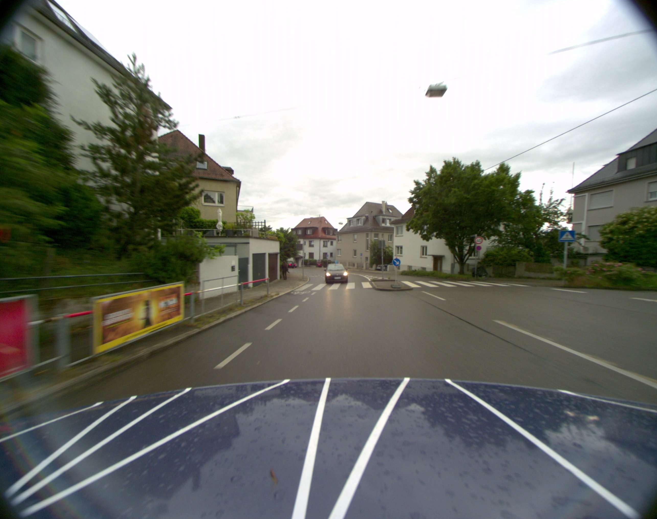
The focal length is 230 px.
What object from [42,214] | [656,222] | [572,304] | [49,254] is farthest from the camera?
[656,222]

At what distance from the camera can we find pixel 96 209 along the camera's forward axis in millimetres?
6111

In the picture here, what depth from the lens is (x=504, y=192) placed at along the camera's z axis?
16.2 metres

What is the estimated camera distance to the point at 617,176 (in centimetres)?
2074

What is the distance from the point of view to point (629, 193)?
1982 centimetres

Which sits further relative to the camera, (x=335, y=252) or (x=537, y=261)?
(x=335, y=252)

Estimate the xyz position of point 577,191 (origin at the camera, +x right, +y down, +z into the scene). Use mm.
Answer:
(25456, -6886, 23843)

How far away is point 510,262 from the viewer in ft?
69.4

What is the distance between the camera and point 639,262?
47.5 feet

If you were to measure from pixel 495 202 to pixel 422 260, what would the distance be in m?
14.2

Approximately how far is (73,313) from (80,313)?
115 millimetres

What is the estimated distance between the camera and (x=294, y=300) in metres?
10.5

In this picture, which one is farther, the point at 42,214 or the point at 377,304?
the point at 377,304

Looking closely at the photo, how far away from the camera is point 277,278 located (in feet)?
63.3

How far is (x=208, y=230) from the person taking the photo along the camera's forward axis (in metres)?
16.4

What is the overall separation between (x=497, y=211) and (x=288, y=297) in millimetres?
17246

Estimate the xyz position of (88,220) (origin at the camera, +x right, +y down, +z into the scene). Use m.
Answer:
(-5.88, -0.94, 5.72)

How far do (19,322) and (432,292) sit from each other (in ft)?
39.6

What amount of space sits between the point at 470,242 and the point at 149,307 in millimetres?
25679

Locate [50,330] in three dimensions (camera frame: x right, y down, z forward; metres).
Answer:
(-3.64, 0.92, 3.05)

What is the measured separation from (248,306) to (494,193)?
1809cm

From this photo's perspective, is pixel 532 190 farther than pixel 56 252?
Yes

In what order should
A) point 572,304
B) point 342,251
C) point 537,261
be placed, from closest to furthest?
point 572,304 → point 537,261 → point 342,251
